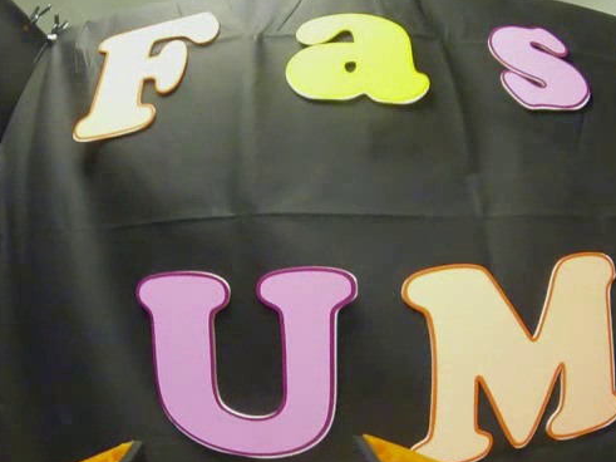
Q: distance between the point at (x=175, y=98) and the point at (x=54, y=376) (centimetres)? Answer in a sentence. I'd say 57.0 cm.
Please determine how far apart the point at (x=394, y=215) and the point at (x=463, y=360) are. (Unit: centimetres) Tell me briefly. roughly 23.8 cm
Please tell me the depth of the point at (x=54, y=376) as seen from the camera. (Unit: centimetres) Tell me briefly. 51.8 cm, roughly.
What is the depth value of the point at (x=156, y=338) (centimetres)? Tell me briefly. Somewhere near 52.0 cm.
